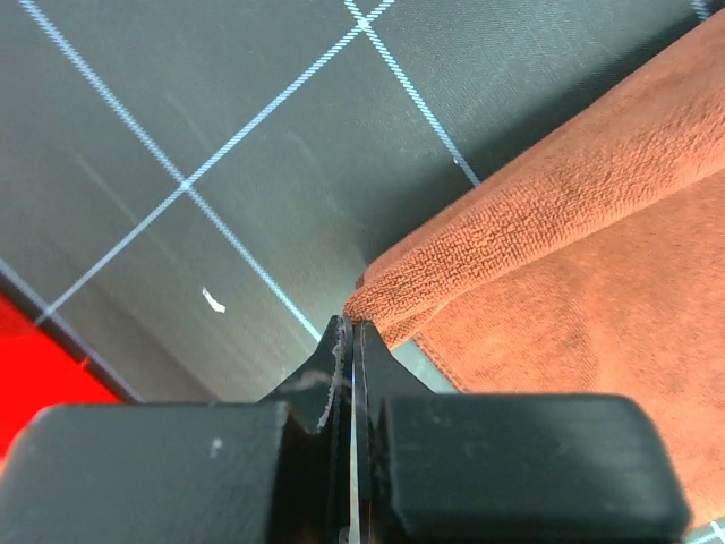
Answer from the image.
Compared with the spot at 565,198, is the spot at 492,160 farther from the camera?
Yes.
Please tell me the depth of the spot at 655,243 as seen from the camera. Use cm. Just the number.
19.4
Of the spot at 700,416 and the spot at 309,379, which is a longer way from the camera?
spot at 700,416
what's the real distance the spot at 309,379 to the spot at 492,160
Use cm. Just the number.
13.8
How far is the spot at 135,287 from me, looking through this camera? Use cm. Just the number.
22.0
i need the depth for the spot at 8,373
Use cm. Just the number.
19.3
